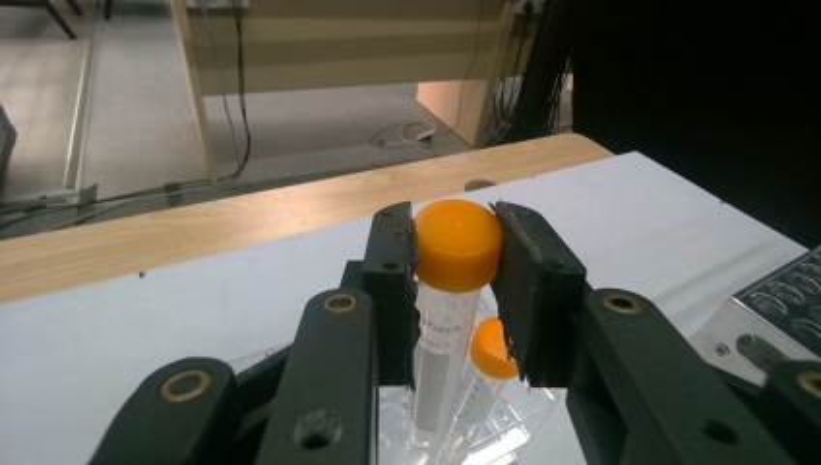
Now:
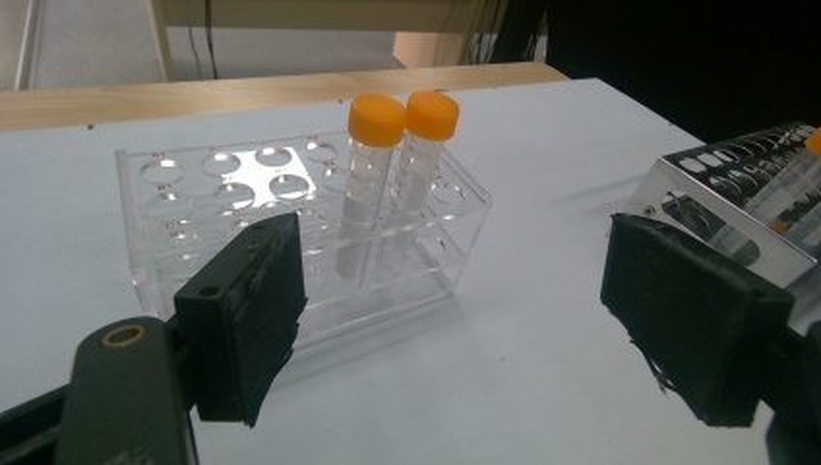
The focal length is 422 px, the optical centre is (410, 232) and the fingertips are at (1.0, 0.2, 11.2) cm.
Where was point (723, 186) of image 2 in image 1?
[809, 334]
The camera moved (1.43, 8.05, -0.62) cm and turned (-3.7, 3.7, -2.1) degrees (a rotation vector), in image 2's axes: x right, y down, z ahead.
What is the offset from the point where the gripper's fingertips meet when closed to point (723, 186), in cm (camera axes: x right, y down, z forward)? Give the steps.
Same point in image 1: (809, 334)
Lens distortion: small
Corrected for the turn = (809, 334) rotated by (3.7, -3.7, 2.1) degrees = (752, 314)
Disparity in y = 314 - 186 = 128 px
Pixels from centre = 314 - 232 = 82 px
Depth = (focal length · move down - pixels from centre · move ahead) / disparity = (422 · 8.05 - 82 · (-0.62)) / 128 = (3397.1 - (-50.84)) / 128 = 3447.94 / 128 = 26.9 cm
Right of the camera ≈ 20.2 cm
Down from the camera ≈ -3.0 cm
From the fingertips = (right, down, depth) - fingertips = (20.2, -3.0, 26.9) - (1.0, 0.2, 11.2) = (19.2, -3.2, 15.7) cm
Between the fingers? no
